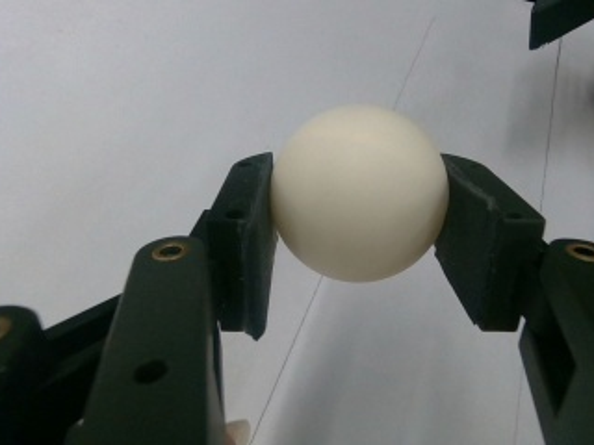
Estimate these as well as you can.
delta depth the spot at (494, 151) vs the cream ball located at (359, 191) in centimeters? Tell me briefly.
The spot at (494, 151) is 15.4 centimetres farther back.
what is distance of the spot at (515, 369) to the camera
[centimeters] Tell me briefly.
Roughly 15.9 centimetres from the viewpoint.
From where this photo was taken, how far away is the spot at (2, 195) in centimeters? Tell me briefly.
Somewhere near 19.3 centimetres.
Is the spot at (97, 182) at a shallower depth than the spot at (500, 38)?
yes
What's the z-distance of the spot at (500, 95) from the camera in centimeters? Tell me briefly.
Approximately 25.0 centimetres.
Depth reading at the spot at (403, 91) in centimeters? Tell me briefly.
The depth is 24.7 centimetres.
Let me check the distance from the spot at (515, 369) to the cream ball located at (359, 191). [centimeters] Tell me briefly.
Just about 13.6 centimetres.
